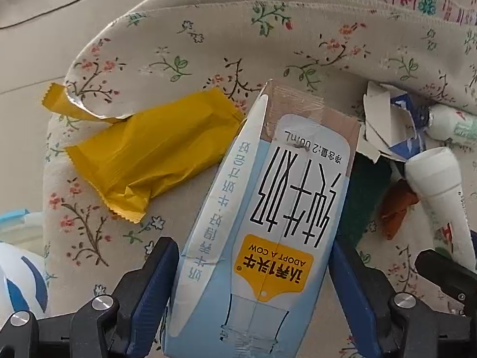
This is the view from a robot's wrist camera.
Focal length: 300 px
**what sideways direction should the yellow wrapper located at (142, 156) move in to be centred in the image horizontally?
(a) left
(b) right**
b

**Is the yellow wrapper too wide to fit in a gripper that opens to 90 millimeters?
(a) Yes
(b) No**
b

